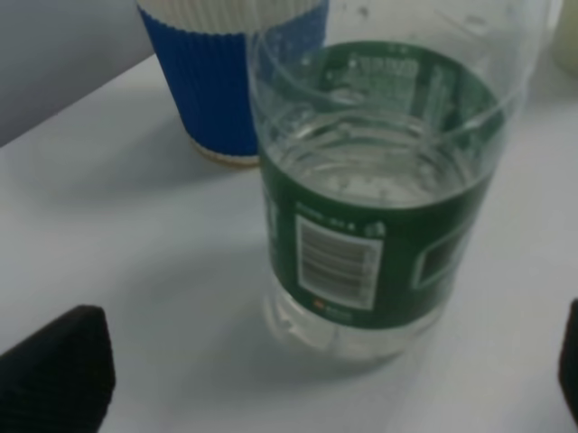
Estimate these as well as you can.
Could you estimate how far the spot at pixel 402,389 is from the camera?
The depth is 0.175 metres.
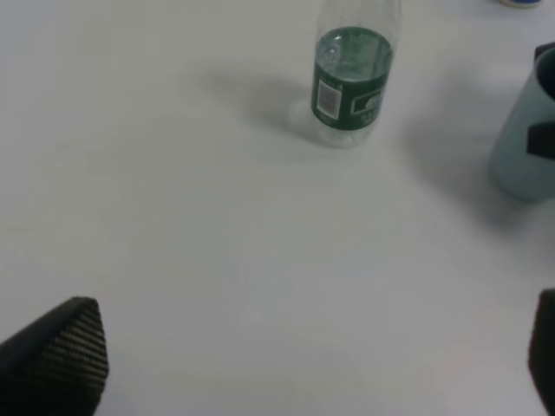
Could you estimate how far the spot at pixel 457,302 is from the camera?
The depth is 0.331 metres.
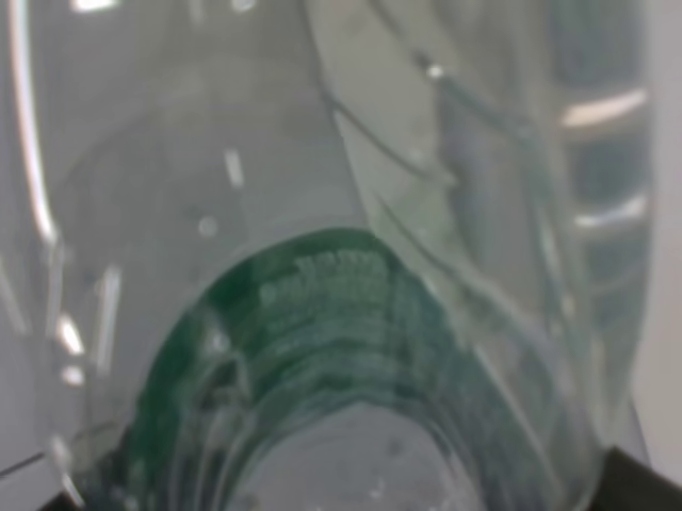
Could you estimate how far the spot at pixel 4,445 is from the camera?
The depth is 0.292 metres.
